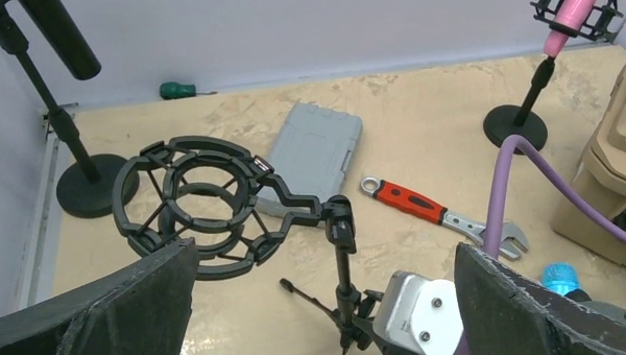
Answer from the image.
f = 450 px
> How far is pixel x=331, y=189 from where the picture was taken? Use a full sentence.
Pixel x=331, y=189 sits 620 mm from the camera.
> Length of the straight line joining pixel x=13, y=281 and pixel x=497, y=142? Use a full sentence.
Pixel x=13, y=281 and pixel x=497, y=142 are 735 mm apart.
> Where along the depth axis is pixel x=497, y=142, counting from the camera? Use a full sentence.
The depth at pixel x=497, y=142 is 731 mm.
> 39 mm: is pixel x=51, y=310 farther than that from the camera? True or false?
true
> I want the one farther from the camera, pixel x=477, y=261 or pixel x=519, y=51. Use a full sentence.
Ranking pixel x=477, y=261 and pixel x=519, y=51 by depth, the farther comes out as pixel x=519, y=51.
